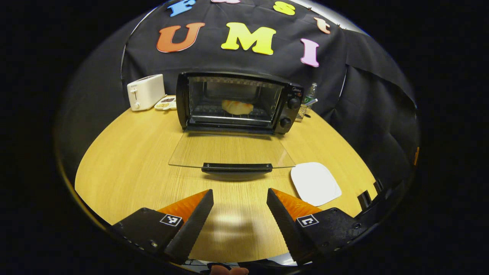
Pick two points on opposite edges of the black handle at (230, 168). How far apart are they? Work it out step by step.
Actual span ≈ 13.4 cm
Endpoints: (201, 168), (272, 169)
Apparent span = √((272 - 201)² + (169 - 168)²) = 71 px
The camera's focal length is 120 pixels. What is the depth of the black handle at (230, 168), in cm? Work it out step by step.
Depth = focal length × actual span / apparent span = 120 × 13.4 / 71 = 22.6 cm
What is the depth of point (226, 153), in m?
0.294
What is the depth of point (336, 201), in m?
0.193
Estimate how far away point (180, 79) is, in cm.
22.5
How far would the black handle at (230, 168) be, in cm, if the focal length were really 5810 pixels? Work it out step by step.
Depth = focal length × actual span / apparent span = 5810 × 13.4 / 71 = 1096.5 cm
